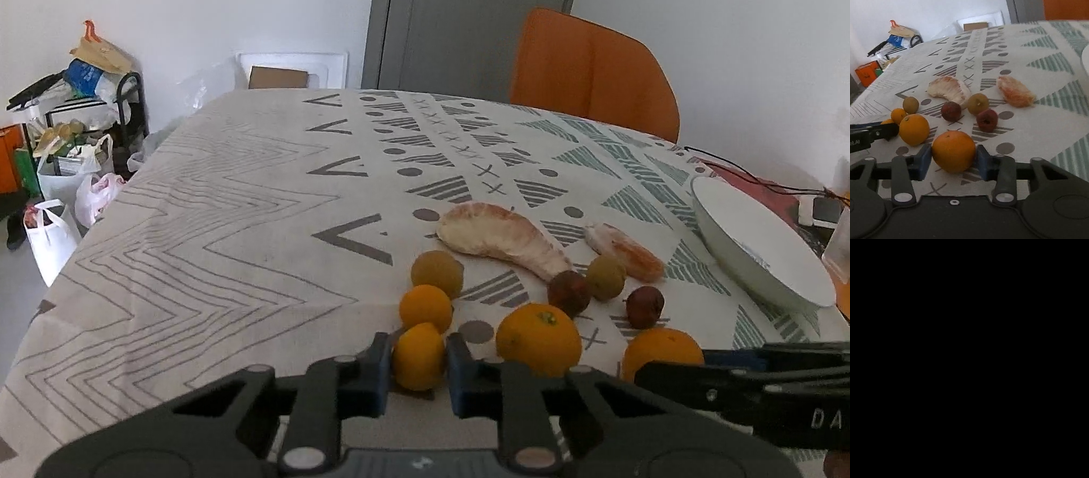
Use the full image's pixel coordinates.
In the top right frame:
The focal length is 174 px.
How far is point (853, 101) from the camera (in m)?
2.306
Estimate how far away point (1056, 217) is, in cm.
4.0
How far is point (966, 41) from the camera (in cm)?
43.1
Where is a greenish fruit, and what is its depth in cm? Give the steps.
Position in the image: (978, 103)
Edge pixels: (967, 109), (987, 97)
Size in pixels = √((987 - 967)² + (109 - 97)²) = 23 px
Real size ≈ 2.8 cm
Distance from the camera = focal length · real size / size in pixels = 174 · 2.8 / 23 = 21.2 cm
